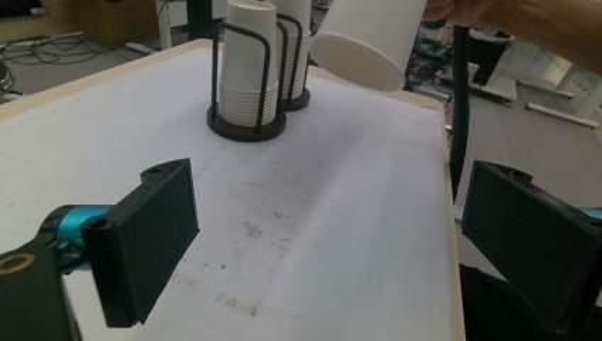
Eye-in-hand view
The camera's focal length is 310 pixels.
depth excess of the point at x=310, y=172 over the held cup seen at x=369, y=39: 0.175 m
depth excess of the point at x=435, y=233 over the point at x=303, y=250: 0.041 m
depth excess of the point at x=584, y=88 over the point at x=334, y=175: 2.439 m
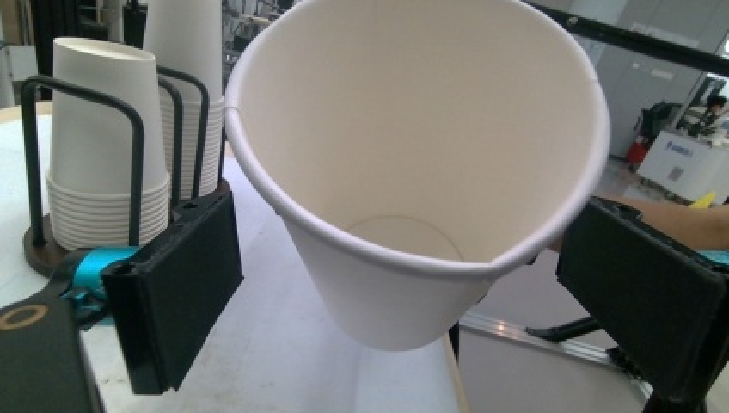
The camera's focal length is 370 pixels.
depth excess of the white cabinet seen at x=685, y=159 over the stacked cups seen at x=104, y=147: 3.087 m
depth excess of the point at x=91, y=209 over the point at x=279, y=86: 0.159 m
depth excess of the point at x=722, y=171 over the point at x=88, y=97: 2.923 m
